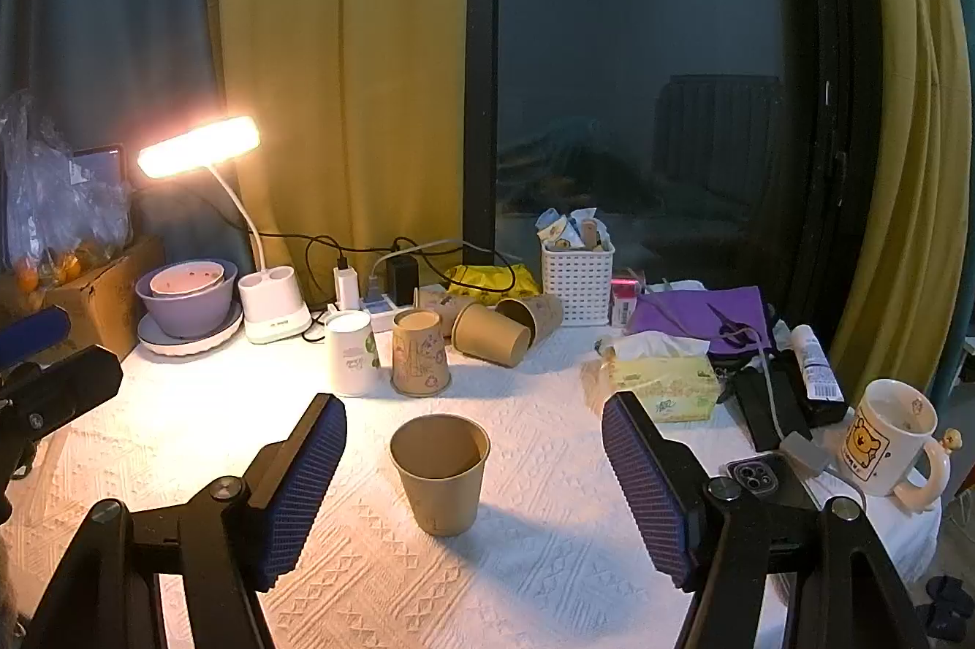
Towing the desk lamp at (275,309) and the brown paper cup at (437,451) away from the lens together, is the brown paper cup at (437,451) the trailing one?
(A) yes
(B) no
A
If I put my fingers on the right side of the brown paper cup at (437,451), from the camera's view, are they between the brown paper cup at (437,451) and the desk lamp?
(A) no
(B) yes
A
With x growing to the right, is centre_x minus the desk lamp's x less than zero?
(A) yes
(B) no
B
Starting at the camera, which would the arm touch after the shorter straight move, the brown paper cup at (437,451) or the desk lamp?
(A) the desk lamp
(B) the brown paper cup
B
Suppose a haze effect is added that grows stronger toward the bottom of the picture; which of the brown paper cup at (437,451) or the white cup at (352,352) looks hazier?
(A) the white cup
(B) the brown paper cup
B
